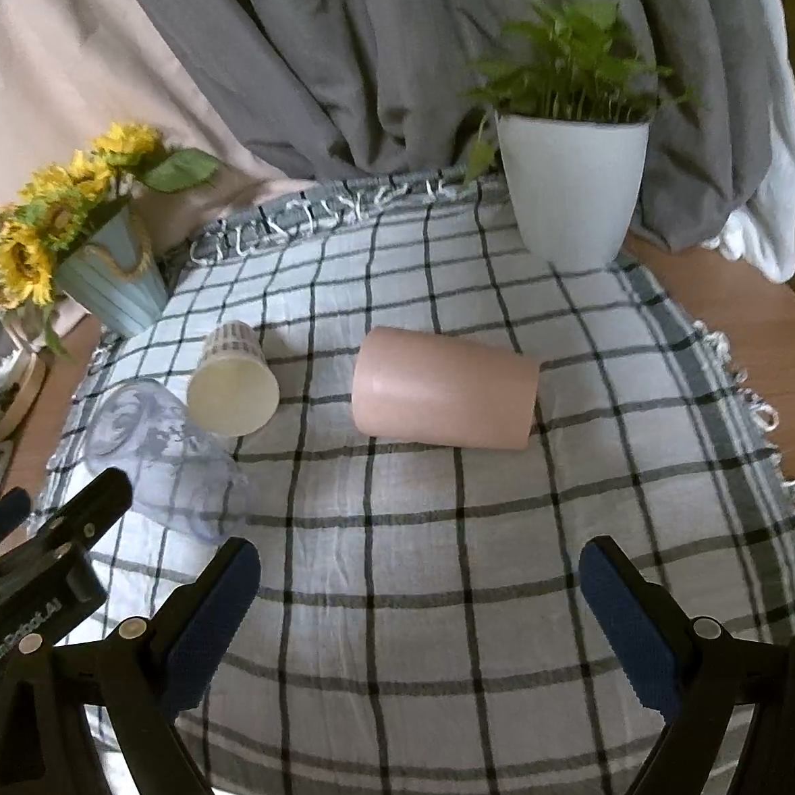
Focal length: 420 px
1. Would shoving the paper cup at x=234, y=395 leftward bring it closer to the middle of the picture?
no
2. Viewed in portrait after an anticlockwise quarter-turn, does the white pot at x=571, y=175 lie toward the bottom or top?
top
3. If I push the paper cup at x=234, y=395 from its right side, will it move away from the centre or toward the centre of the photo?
away from the centre
